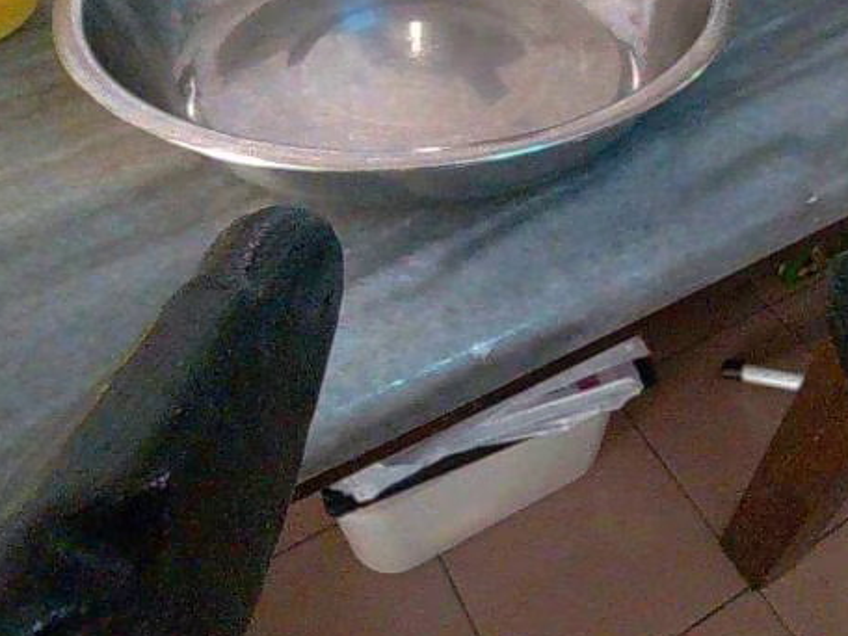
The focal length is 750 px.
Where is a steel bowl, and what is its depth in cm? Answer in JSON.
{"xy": [430, 25], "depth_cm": 22.6}
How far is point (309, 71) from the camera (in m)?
0.21
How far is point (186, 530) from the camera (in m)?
0.06
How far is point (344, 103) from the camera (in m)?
0.20
